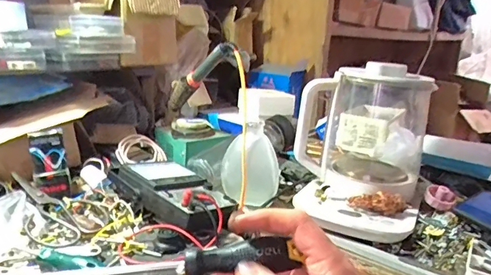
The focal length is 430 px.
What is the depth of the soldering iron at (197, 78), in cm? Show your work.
Opposite edges: (167, 104), (237, 46)
Actual size across the line of sight ≈ 15.3 cm
Apparent size = sqrt((237 - 167)^2 + (104 - 46)^2) = 91 px
Depth = focal length * actual size / apparent size = 430 * 15.3 / 91 = 72.3 cm
